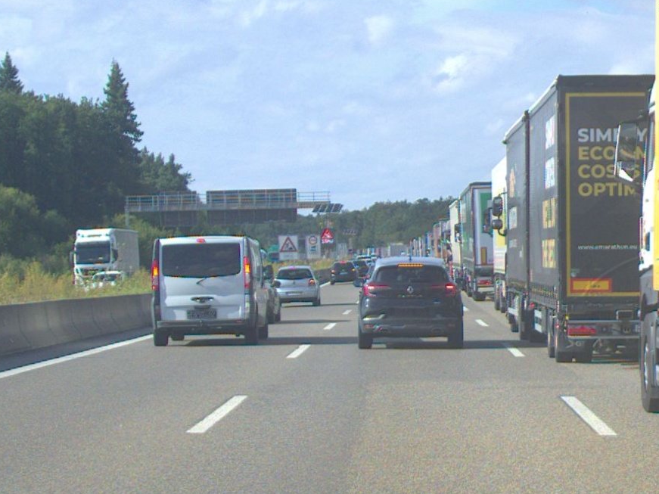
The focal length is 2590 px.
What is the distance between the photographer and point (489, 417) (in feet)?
79.8

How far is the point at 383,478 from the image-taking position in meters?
17.7

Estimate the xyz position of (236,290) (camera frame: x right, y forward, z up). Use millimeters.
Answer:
(-1643, 45889, -753)

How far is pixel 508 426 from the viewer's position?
23201 millimetres

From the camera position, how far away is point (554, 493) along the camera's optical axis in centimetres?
1679

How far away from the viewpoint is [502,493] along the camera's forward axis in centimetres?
1672

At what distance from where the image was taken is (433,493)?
1659cm

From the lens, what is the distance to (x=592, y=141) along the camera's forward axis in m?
35.3

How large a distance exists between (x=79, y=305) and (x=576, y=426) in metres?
28.1

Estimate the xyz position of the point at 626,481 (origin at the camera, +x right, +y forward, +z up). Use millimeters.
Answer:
(2004, 17401, -1574)

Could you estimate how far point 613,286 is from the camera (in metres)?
35.2

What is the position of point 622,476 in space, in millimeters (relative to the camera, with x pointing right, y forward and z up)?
(2030, 17899, -1577)

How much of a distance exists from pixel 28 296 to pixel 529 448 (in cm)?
2675

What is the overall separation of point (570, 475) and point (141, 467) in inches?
119

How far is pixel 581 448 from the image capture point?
20.2 metres
